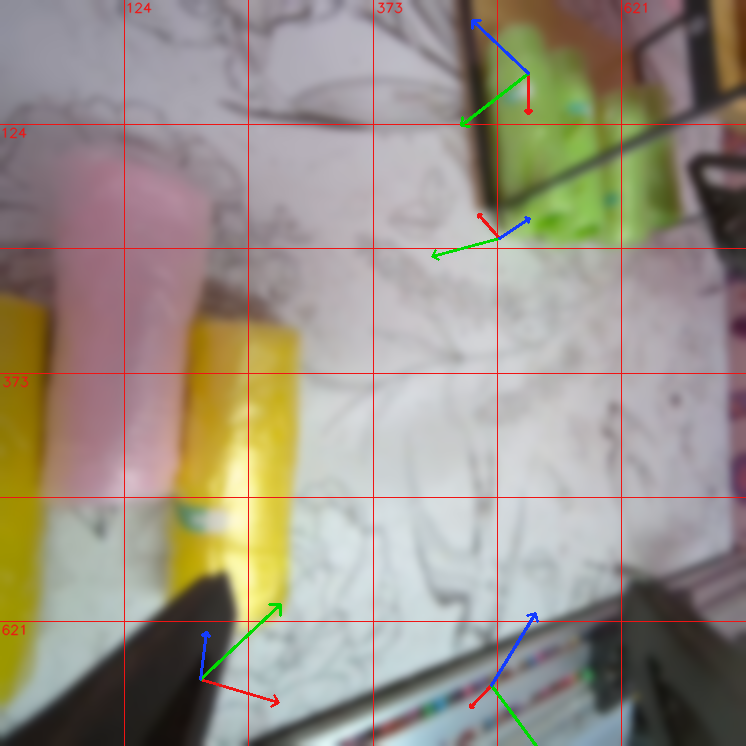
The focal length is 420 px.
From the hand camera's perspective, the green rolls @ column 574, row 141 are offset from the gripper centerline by 87 mm up.
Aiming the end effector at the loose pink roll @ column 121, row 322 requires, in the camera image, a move up.
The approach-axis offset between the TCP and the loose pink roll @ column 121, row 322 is 96 mm.
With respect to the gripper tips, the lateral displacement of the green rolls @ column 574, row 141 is 116 mm to the right.
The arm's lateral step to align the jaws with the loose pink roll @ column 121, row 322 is 125 mm to the left.
